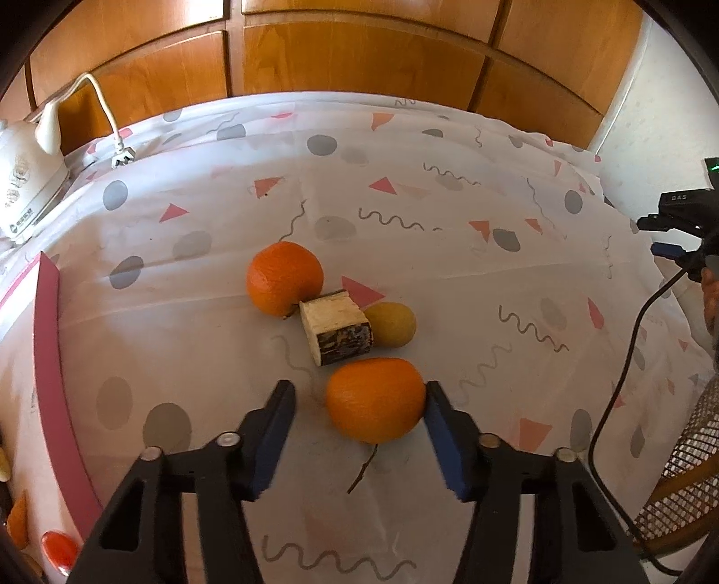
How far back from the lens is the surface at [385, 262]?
The camera is 0.178 m from the surface at [385, 262].
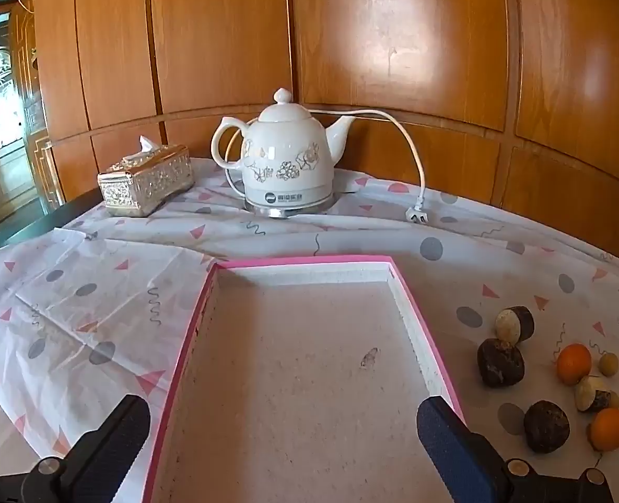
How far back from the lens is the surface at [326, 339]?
The camera is 0.263 m from the surface at [326, 339].
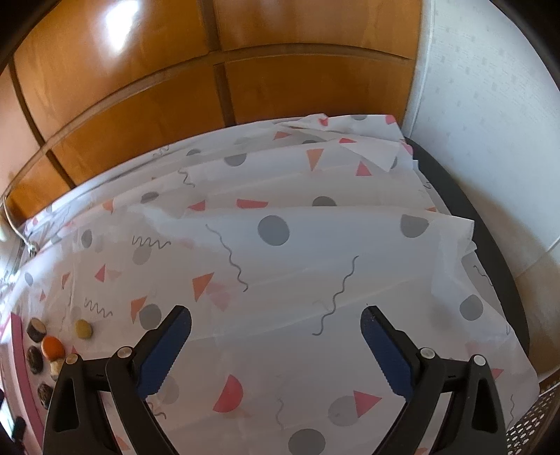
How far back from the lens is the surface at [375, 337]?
The camera is 0.088 m from the surface at [375, 337].
